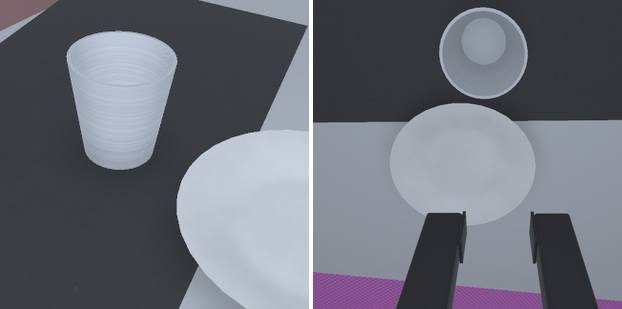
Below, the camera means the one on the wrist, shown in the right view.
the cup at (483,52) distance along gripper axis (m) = 0.307
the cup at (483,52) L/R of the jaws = left
